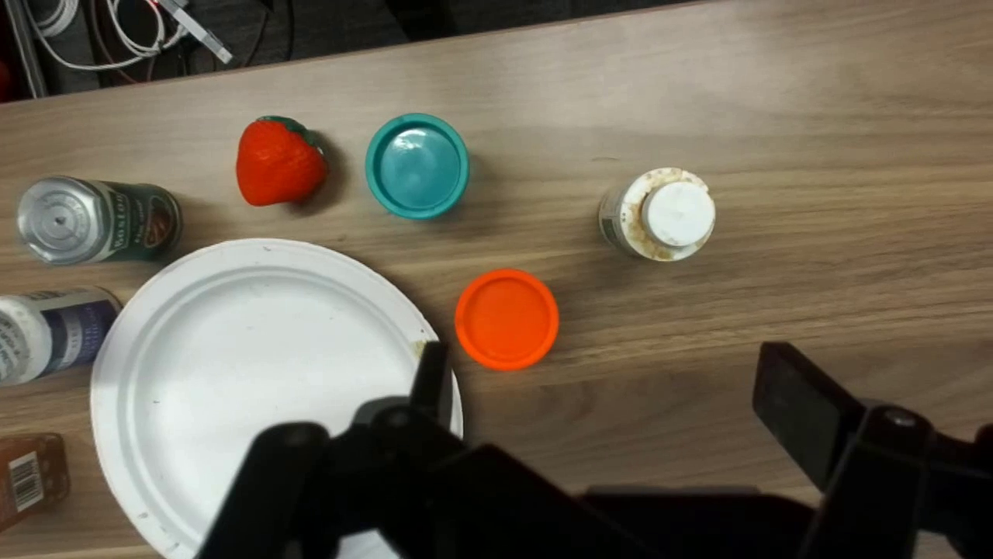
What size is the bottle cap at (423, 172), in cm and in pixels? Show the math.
Real size ≈ 5.1 cm
Opposite edges: (380, 129), (455, 203)
Apparent size = sqrt((455 - 380)^2 + (203 - 129)^2) = 105 px
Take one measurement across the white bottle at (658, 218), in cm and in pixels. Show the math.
Real size ≈ 4.0 cm
Opposite edges: (638, 178), (679, 259)
Apparent size = sqrt((679 - 638)^2 + (259 - 178)^2) = 91 px
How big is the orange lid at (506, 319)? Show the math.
Real size ≈ 5.1 cm
Opposite edges: (455, 319), (558, 319)
Apparent size = 558 - 455 = 103 px
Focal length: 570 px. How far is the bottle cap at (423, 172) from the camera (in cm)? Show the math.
Depth = focal length * real size / apparent size = 570 * 5.1 / 105 = 27.7 cm
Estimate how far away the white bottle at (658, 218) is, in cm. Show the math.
Depth = focal length * real size / apparent size = 570 * 4.0 / 91 = 25.1 cm
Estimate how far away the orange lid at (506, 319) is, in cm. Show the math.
Depth = focal length * real size / apparent size = 570 * 5.1 / 103 = 28.2 cm
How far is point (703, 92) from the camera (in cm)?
31.7
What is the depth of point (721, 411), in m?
0.334
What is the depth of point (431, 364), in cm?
13.9
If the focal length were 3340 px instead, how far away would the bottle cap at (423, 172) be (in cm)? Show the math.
Depth = focal length * real size / apparent size = 3340 * 5.1 / 105 = 162.2 cm
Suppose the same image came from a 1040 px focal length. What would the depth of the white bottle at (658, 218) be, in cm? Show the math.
Depth = focal length * real size / apparent size = 1040 * 4.0 / 91 = 45.7 cm
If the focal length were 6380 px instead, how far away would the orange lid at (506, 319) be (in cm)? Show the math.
Depth = focal length * real size / apparent size = 6380 * 5.1 / 103 = 315.9 cm
